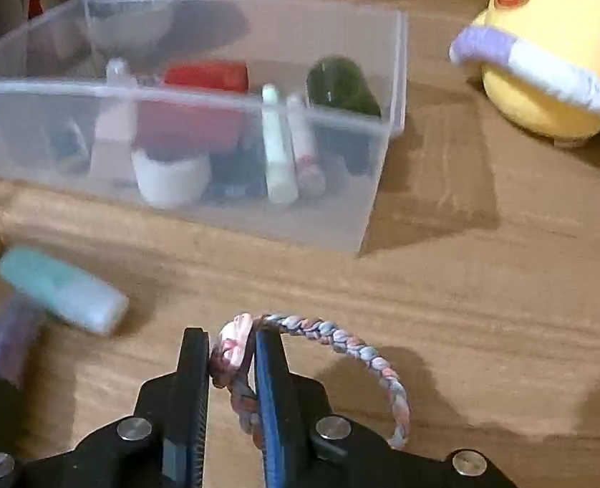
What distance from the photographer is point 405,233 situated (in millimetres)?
226

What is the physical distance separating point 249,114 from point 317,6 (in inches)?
6.16

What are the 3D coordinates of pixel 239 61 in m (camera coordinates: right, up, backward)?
(-0.040, 0.129, -0.294)

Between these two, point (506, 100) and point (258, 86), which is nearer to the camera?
point (506, 100)

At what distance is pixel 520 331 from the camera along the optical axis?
0.185 meters

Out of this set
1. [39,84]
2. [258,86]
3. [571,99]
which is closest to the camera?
[39,84]

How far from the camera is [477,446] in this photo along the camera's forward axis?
5.80 inches

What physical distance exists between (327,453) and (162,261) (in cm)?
15.0

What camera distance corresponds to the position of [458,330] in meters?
0.184

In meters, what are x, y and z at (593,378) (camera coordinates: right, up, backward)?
(0.140, -0.061, -0.167)

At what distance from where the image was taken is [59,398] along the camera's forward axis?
0.484ft

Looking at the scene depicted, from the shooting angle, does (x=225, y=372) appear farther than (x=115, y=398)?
No

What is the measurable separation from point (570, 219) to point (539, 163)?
57 mm

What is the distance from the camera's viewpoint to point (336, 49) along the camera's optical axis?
0.956ft

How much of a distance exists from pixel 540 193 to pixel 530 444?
0.170m

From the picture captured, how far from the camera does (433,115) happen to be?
0.317 meters

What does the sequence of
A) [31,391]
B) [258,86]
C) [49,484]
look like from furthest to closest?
[258,86], [31,391], [49,484]

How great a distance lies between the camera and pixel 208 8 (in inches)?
11.23

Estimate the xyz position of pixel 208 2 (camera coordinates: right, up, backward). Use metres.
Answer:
(-0.060, 0.175, -0.282)

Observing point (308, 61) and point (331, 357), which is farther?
point (308, 61)

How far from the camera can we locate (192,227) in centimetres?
22.1

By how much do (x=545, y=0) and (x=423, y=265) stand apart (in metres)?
0.199

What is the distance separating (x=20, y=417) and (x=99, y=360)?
4.2cm
